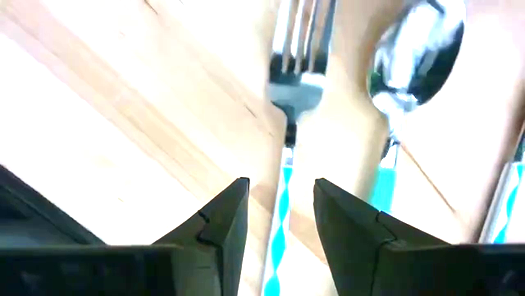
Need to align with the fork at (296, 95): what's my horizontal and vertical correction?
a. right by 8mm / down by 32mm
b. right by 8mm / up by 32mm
b. right by 8mm / up by 32mm
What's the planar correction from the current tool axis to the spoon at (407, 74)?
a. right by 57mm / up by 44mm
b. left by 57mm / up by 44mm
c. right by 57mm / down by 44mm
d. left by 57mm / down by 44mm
a. right by 57mm / up by 44mm
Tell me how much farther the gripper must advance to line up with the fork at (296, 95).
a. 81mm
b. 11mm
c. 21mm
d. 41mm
d. 41mm
